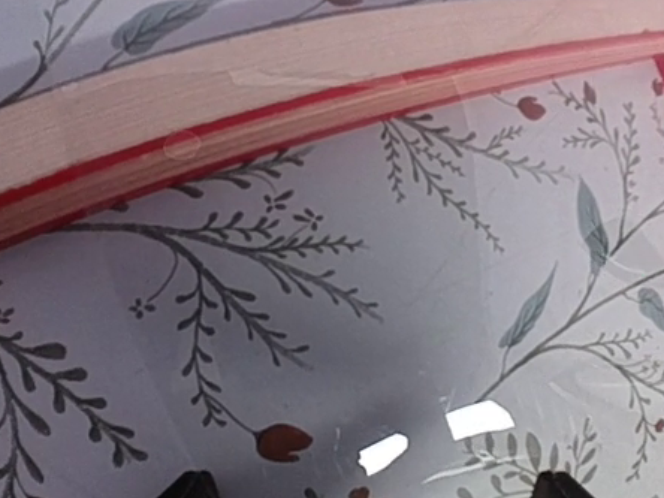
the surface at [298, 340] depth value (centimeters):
11
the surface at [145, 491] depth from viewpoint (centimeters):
10
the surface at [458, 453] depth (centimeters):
12
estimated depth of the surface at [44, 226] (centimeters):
9
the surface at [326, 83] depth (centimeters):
9
